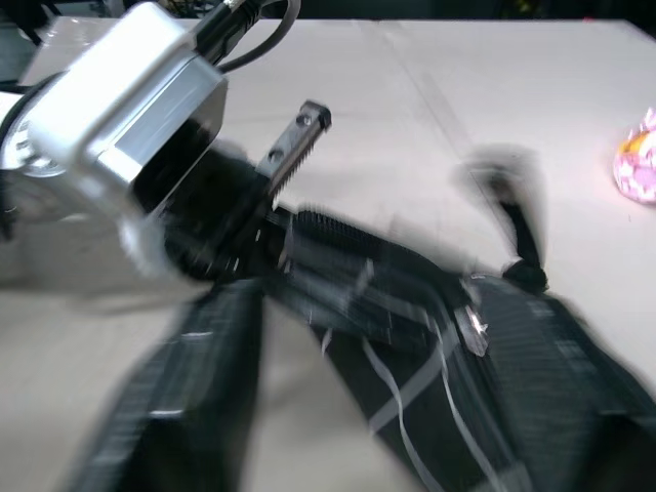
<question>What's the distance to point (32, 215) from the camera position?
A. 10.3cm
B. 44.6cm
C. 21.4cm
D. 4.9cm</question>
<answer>C.</answer>
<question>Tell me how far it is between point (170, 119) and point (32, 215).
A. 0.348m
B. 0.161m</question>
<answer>B.</answer>
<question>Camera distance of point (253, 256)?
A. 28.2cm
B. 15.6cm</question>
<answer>B.</answer>
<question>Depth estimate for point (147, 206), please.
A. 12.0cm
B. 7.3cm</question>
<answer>A.</answer>
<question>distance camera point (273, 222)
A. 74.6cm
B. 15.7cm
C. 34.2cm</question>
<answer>B.</answer>
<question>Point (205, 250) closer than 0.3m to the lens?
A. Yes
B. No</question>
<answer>A.</answer>
